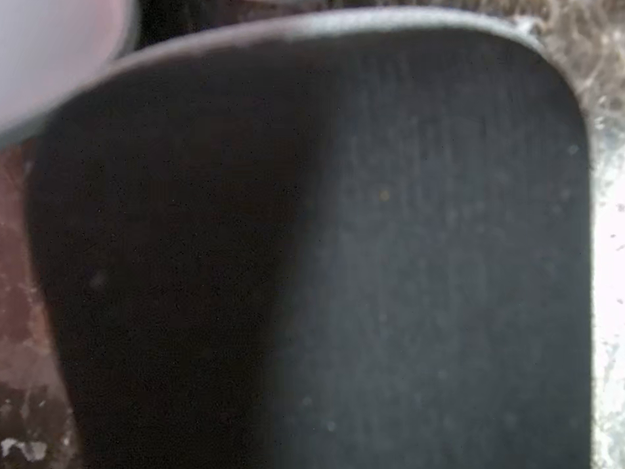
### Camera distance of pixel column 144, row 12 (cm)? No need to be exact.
10

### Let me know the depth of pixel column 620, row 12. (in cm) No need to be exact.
8

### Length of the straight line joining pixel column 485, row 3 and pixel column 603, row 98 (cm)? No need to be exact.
3

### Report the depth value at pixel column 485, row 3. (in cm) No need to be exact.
9

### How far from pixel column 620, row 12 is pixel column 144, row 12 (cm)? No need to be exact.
10

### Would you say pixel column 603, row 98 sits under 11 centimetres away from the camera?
yep

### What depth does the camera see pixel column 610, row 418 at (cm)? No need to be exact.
9

